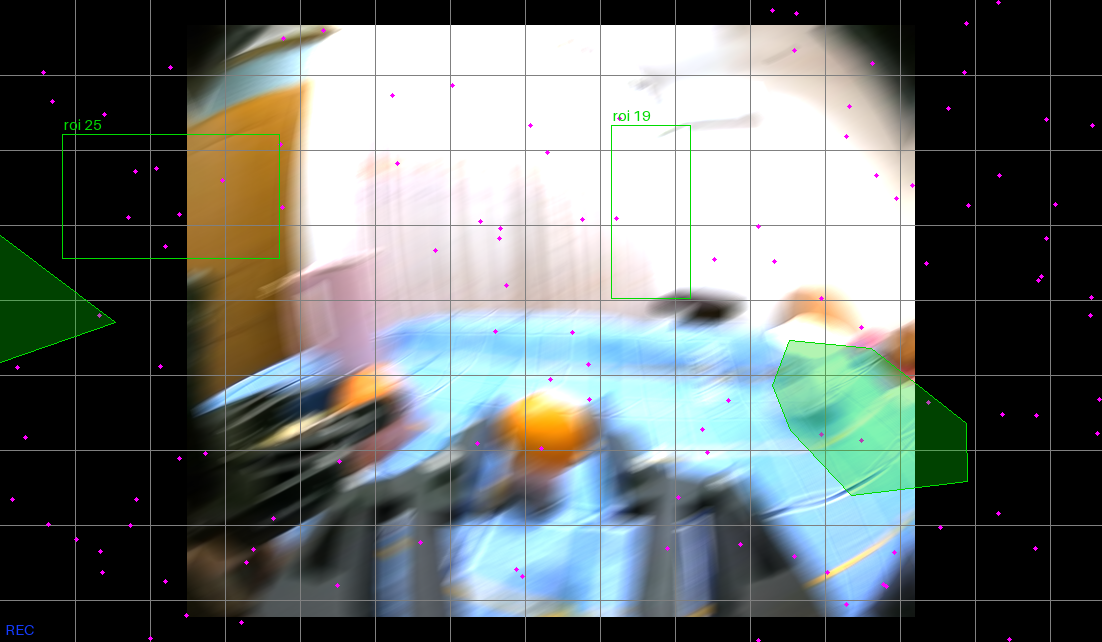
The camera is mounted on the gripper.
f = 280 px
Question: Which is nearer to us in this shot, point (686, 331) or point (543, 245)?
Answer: point (686, 331)

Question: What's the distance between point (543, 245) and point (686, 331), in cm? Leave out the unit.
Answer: 118.9

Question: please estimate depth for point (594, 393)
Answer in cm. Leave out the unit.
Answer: 35.1

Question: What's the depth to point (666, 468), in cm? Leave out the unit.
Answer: 6.9

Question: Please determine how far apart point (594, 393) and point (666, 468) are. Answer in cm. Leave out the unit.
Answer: 28.6

